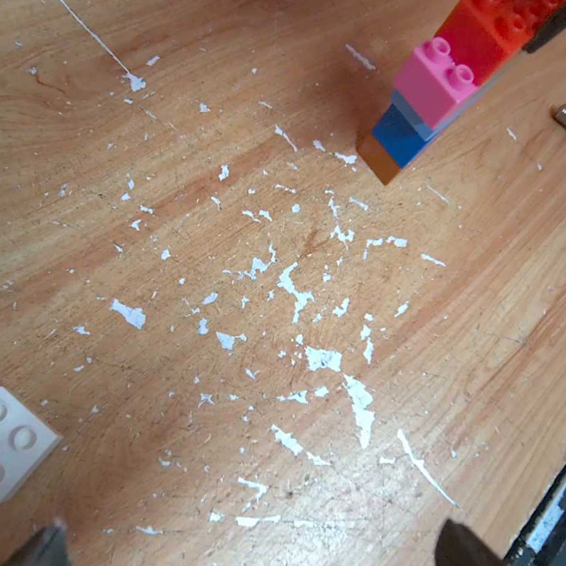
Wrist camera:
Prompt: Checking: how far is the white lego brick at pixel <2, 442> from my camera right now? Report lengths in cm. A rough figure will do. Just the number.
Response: 17

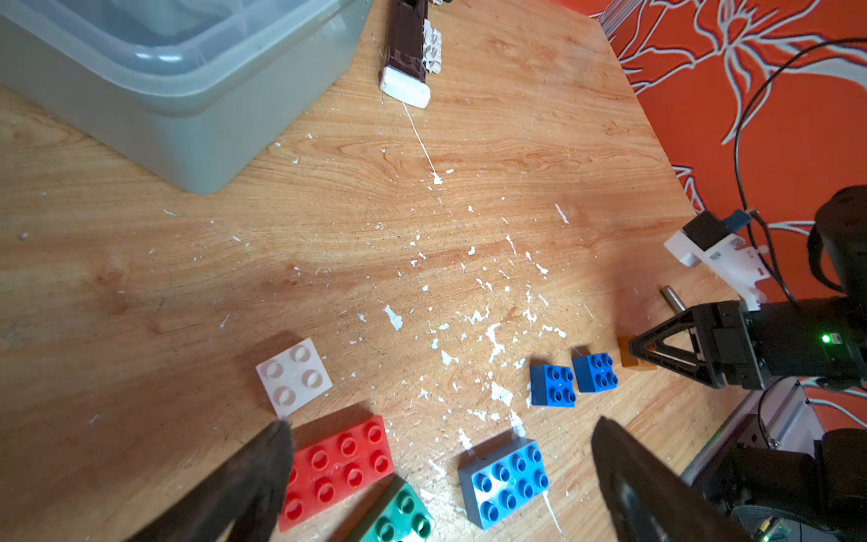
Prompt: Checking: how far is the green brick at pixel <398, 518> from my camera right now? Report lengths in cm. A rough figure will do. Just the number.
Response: 18

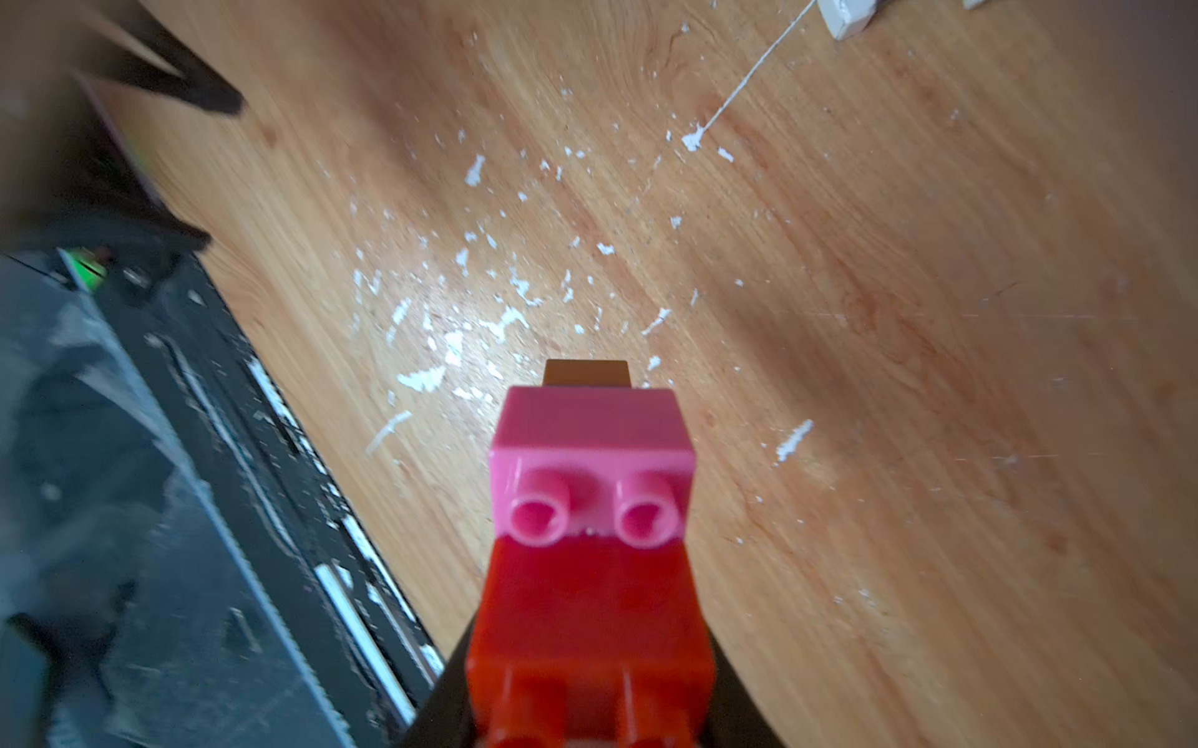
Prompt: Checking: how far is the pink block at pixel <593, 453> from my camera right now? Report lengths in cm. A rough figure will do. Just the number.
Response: 7

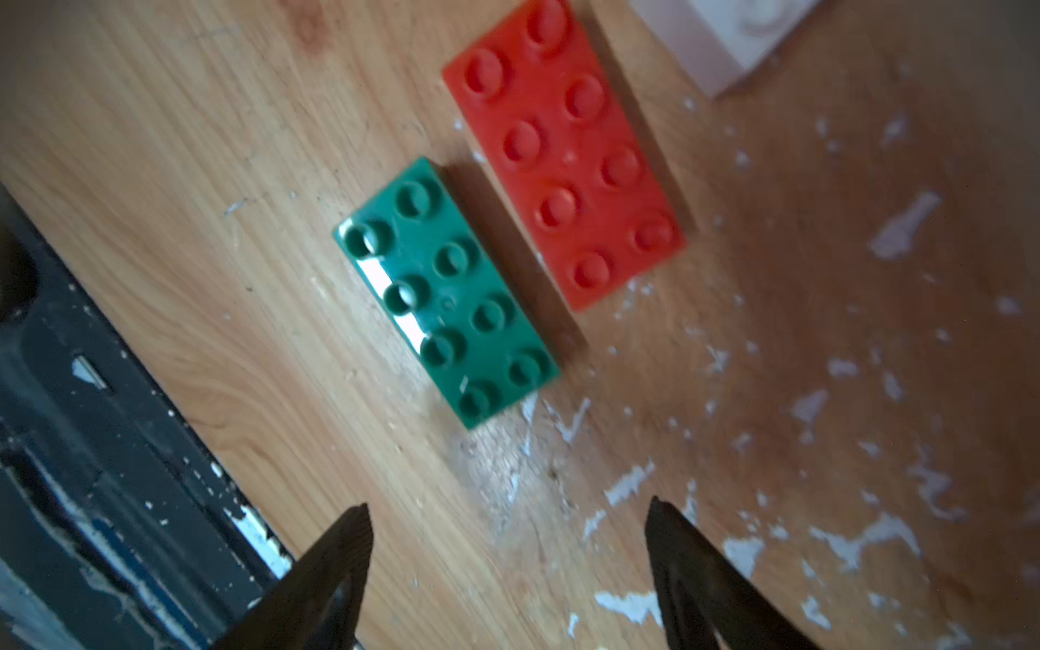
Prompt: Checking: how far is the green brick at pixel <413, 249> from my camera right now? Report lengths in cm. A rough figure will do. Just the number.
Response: 9

